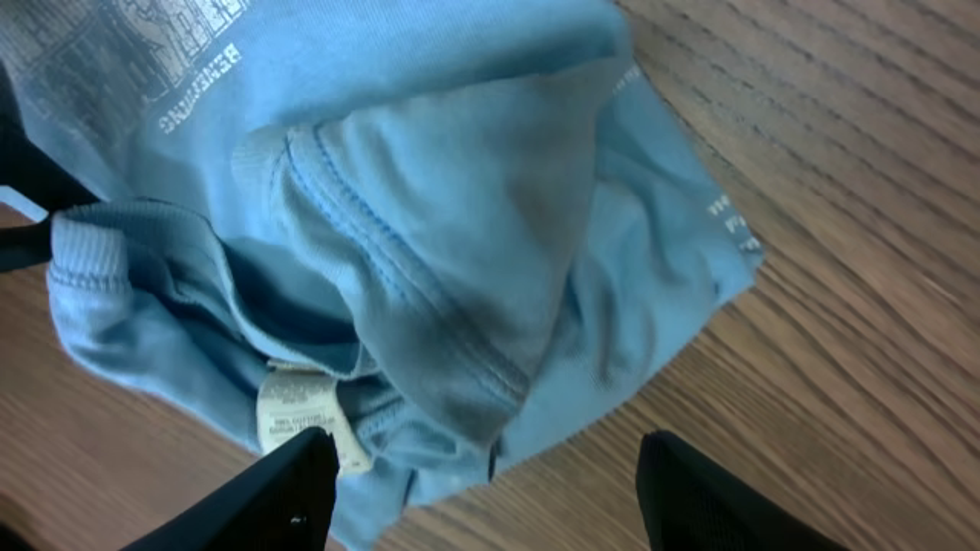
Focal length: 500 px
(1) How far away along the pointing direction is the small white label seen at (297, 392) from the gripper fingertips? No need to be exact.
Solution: Roughly 5 cm ahead of the tips.
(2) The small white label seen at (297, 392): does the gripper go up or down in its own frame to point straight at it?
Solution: Move the gripper down.
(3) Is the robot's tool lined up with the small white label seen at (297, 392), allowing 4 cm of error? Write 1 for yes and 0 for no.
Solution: 0
